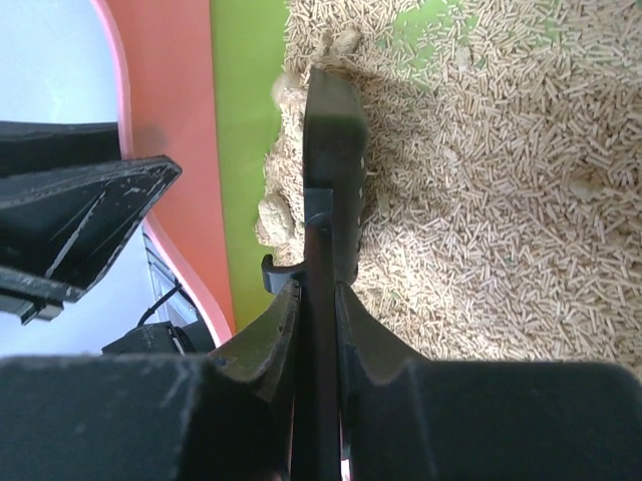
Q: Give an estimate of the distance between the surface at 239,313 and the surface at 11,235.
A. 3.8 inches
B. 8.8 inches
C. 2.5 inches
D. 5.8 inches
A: D
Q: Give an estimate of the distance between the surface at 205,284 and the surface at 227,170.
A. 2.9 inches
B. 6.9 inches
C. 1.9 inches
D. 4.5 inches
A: A
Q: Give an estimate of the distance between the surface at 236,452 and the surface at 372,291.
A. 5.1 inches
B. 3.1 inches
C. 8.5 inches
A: C
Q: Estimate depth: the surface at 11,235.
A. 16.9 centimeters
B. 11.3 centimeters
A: A
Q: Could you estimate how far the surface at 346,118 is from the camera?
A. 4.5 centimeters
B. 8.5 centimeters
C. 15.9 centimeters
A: C
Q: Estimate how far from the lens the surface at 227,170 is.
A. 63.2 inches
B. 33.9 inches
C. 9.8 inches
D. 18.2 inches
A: C
